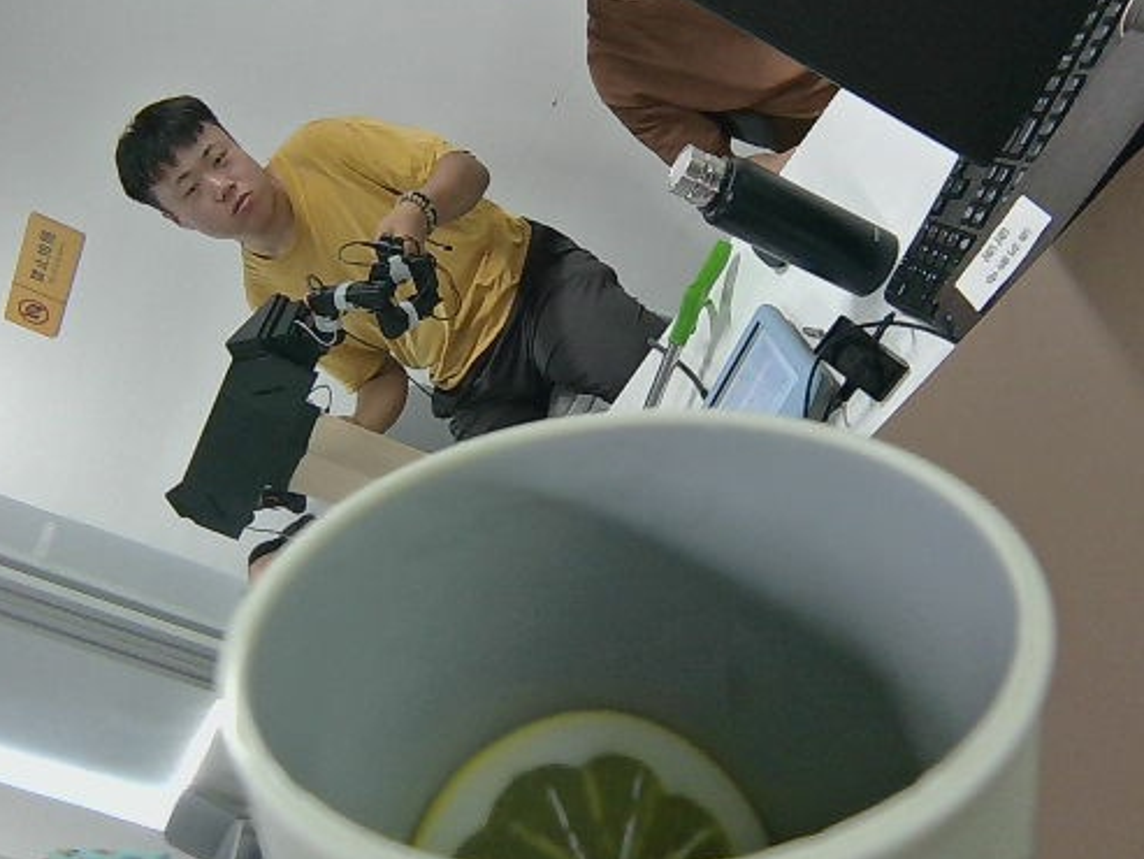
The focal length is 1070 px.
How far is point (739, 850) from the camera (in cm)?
15.5
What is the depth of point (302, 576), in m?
0.130
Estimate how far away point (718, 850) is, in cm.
15.4
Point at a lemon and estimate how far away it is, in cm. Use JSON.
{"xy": [581, 790], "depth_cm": 15.1}
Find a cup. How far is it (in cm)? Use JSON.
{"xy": [778, 588], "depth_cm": 15.4}
